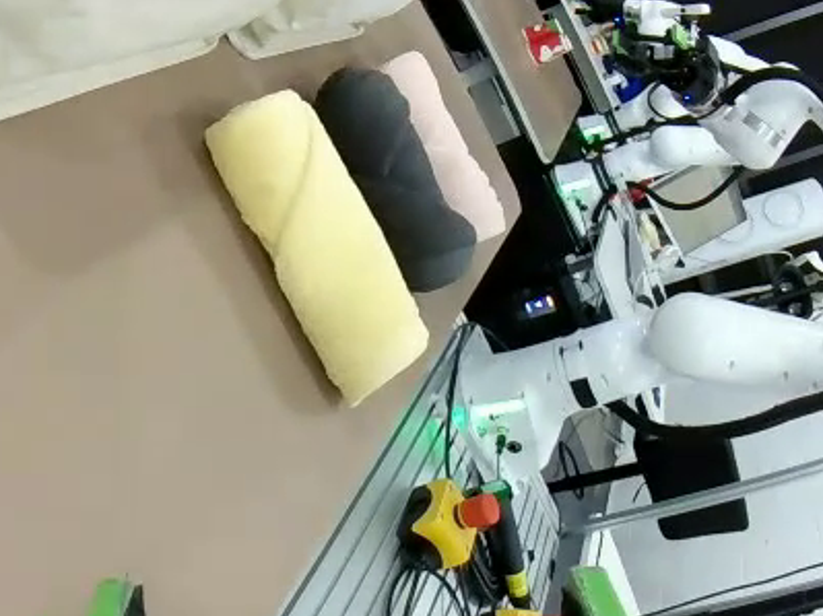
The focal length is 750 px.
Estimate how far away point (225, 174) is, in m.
0.489
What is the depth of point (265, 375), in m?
0.487
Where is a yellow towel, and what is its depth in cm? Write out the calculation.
Position in the image: (314, 242)
Edges: (246, 104), (393, 378)
Apparent span = √((393 − 246)² + (378 − 104)²) = 311 px
Actual span ≈ 20.9 cm
Distance = focal length × actual span / apparent span = 750 × 20.9 / 311 = 50.4 cm
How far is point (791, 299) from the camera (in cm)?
176.6
